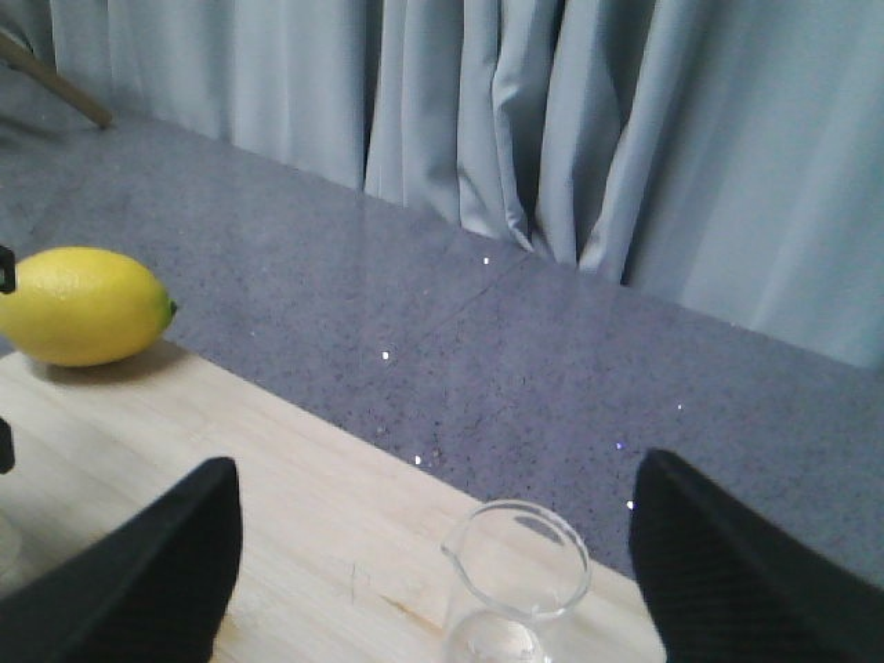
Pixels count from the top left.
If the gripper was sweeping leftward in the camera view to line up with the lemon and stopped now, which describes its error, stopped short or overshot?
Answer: stopped short
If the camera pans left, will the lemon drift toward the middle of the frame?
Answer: yes
